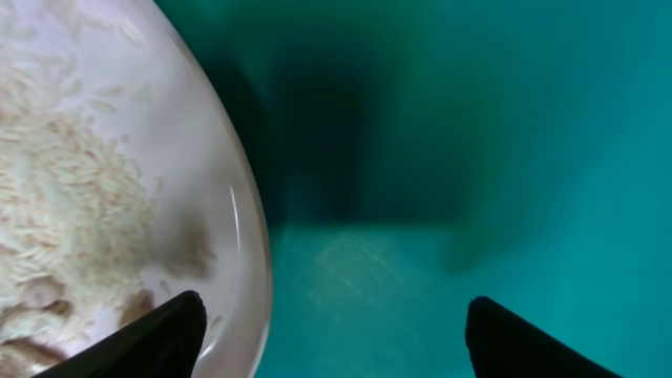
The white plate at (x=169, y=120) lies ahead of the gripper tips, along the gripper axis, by 2.2 centimetres.
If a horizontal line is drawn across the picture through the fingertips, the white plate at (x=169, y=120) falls above it.
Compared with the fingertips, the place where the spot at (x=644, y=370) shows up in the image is lower.
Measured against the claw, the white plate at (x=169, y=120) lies left.
